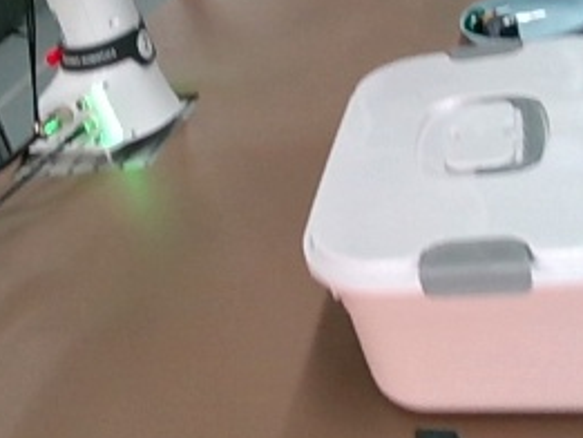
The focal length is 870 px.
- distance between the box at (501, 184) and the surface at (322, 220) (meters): 0.13
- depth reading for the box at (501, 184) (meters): 0.61
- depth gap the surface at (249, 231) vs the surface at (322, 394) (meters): 0.22
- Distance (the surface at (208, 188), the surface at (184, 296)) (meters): 0.20
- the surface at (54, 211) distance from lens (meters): 1.07
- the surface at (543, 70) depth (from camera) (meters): 0.74
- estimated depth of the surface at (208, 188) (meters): 1.02
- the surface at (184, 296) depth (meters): 0.85
